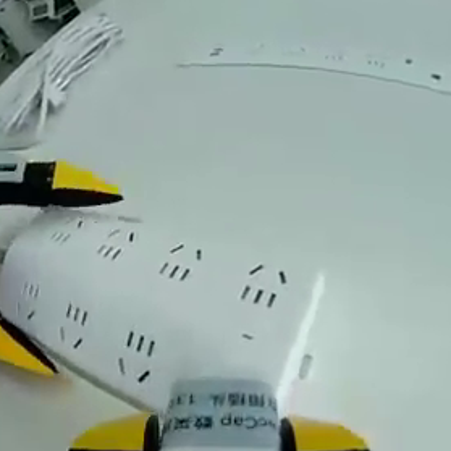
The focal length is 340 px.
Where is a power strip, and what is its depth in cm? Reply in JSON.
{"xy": [144, 307], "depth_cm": 17.2}
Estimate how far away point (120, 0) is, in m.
0.553
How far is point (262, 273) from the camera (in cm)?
16.9
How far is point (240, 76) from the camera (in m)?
0.293
